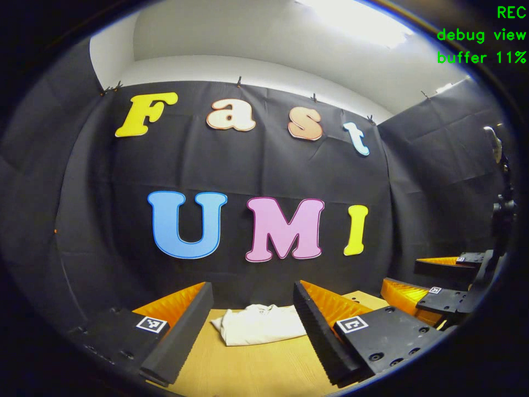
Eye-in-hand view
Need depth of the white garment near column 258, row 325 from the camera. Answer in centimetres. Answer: 53.9 cm
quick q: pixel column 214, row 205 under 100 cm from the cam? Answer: Yes
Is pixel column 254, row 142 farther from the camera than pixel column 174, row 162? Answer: Yes
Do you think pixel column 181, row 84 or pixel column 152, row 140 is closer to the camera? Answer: Pixel column 152, row 140
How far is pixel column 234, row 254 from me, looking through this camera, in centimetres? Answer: 69.8 cm
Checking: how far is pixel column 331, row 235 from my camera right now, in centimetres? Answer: 79.6 cm
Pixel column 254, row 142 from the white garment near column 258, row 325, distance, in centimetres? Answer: 92.7 cm
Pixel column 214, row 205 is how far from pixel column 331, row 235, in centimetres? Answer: 56.6 cm
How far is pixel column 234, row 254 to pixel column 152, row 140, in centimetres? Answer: 70.0 cm
